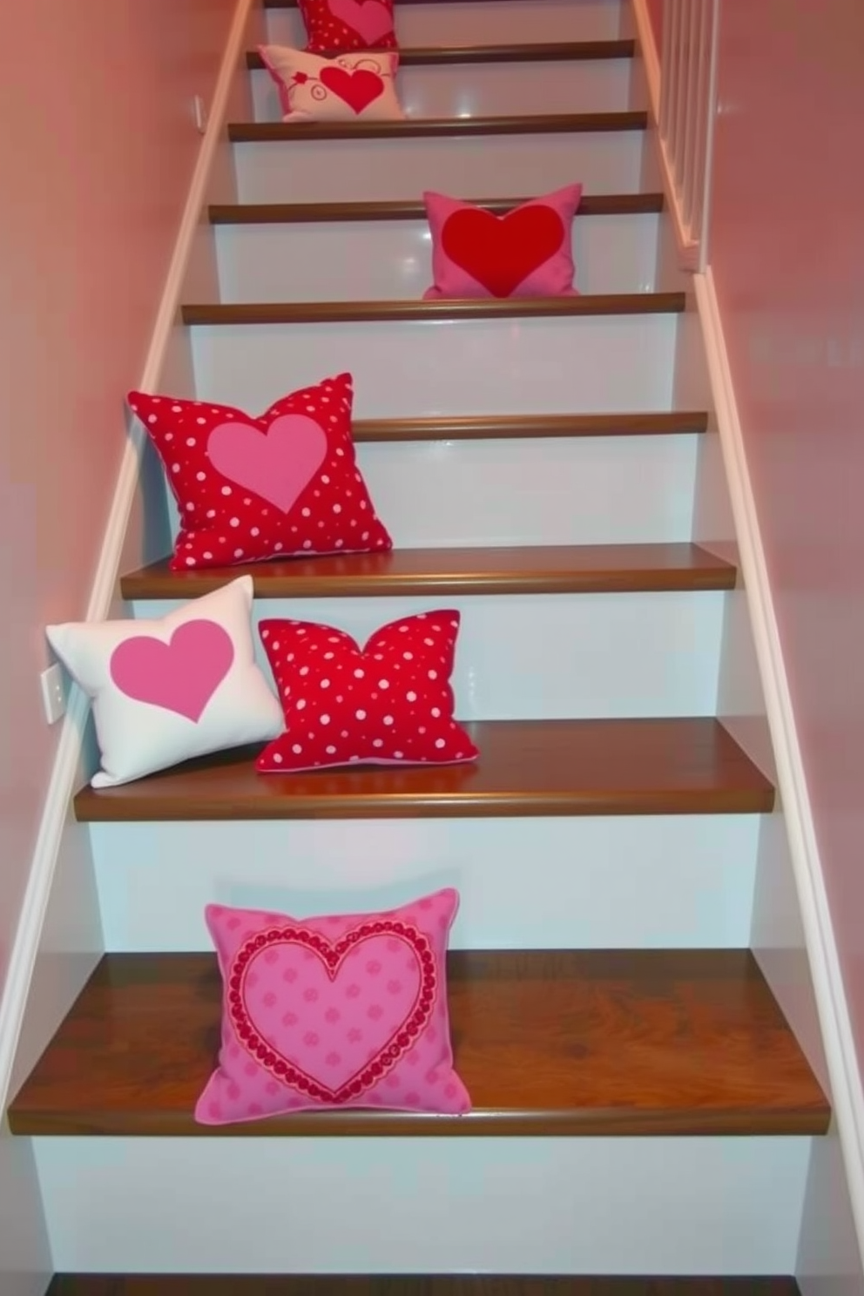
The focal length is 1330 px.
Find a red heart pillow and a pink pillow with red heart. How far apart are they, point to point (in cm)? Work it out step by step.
Red heart pillow: at (265, 477), depth ≈ 202.7 cm
Pink pillow with red heart: at (334, 1012), depth ≈ 157.2 cm
Offset in the image plane ≈ 70.6 cm
Depth offset = 202.7 − 157.2 = 45.5 cm
Straight-line distance = √(offset in the image plane² + depth offset²) = √(70.6² + 45.5²) = 84.0 cm
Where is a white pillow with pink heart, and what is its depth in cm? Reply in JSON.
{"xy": [170, 682], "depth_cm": 180.6}
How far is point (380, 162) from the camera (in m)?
2.738
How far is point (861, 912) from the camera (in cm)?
152.3
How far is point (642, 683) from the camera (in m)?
2.039
